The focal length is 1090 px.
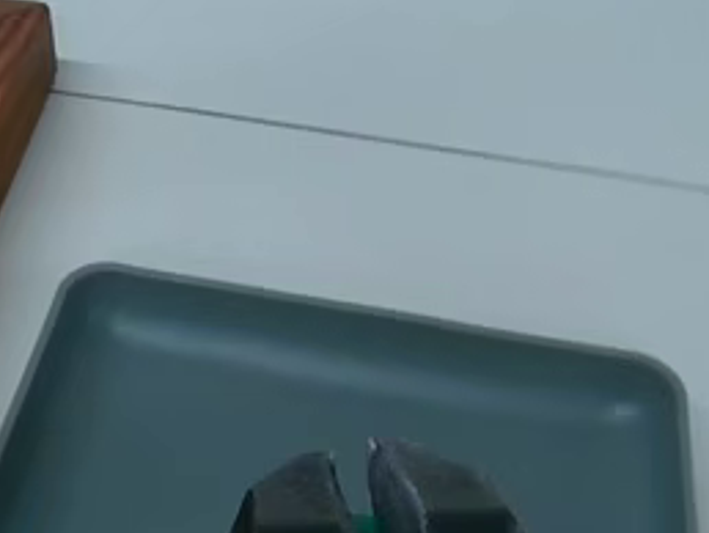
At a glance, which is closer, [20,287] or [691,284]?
[20,287]

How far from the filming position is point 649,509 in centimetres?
15.2

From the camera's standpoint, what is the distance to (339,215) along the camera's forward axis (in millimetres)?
195

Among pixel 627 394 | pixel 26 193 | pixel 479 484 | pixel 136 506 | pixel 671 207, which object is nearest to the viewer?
pixel 479 484

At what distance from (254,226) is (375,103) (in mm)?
45

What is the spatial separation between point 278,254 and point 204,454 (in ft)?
0.155

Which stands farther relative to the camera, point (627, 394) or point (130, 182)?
point (130, 182)

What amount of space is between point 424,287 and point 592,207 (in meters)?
0.041

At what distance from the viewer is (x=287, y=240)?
189mm

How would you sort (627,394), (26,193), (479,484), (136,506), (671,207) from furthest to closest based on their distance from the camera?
(671,207) > (26,193) > (627,394) > (136,506) > (479,484)

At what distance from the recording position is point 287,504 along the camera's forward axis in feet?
0.269

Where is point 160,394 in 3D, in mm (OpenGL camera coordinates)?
(-28, -19, -155)

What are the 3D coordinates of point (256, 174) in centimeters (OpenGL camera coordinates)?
(-1.8, 1.7, -20.0)

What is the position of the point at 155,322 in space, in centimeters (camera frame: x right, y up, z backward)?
(-3.0, -0.9, -16.1)

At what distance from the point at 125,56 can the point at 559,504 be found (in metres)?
0.125

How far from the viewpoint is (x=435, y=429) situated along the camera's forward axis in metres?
0.159

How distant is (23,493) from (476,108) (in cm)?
12.5

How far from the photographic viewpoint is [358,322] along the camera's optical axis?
16.3 cm

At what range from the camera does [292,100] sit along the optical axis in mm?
217

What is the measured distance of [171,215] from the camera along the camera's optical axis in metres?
0.188

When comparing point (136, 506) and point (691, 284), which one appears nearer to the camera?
point (136, 506)

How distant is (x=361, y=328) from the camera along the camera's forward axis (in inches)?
6.43

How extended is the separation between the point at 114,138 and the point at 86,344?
56 millimetres
